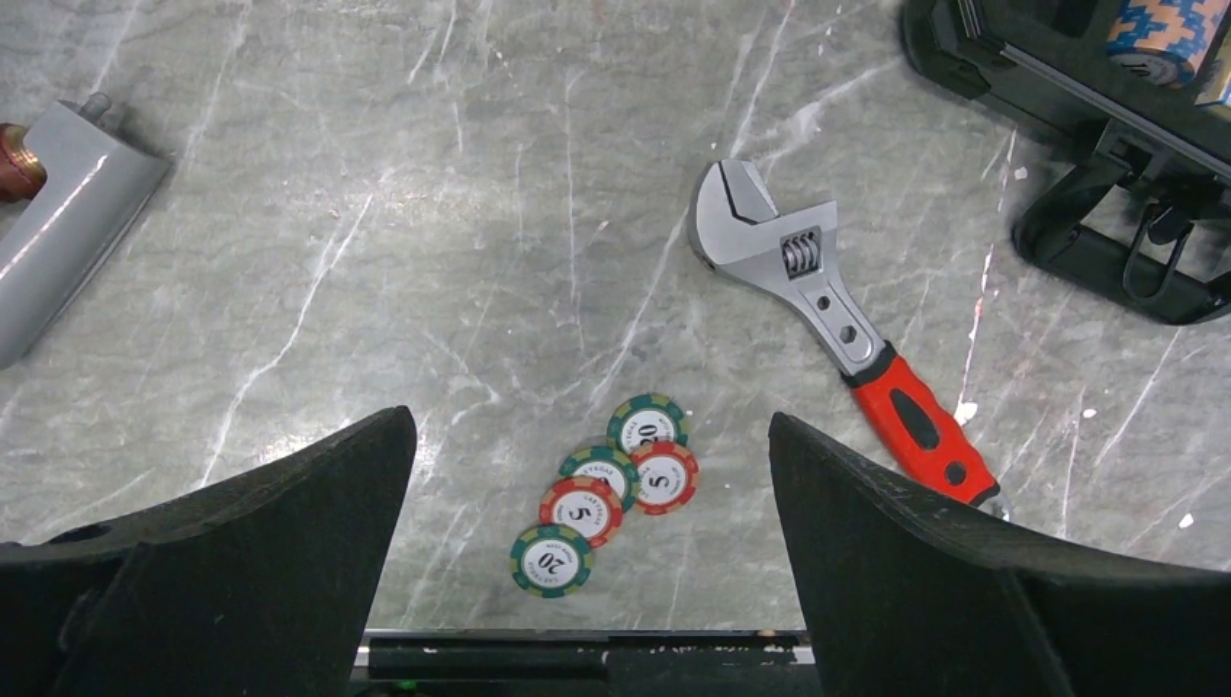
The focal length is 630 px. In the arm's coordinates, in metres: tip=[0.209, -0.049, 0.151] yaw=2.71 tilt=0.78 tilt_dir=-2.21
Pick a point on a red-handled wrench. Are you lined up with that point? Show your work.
Red-handled wrench: pixel (762, 247)
Going straight down, the gripper lands at: (538, 350)
Error right in the picture ≈ 0.099 m
Error up in the picture ≈ 0.048 m
Picture right, in the arm's axes = (cos(yaw), sin(yaw)) = (cos(2.71), sin(2.71)) = (-0.908, 0.418)
Picture up, in the arm's axes = (-sin(yaw), cos(yaw)) = (-0.418, -0.908)
Move = error right · picture right + error up · picture up = 0.099 · (-0.908, 0.418) + 0.048 · (-0.418, -0.908) = (-0.110, -0.002) m
New position = tip + move = (0.209, -0.049) + (-0.110, -0.002) = (0.099, -0.051) m
Distance to move = √((-0.110)² + (-0.002)²) = 0.110 m
Lined up (within 0.02 m)? 0.110 ≥ 0.02, so no
